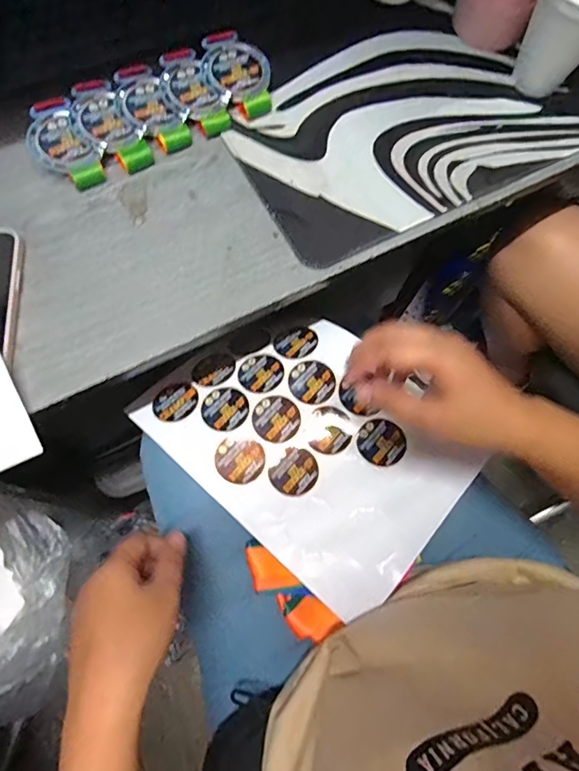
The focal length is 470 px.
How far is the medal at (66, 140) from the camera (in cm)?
40.9
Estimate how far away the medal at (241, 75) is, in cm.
44.0
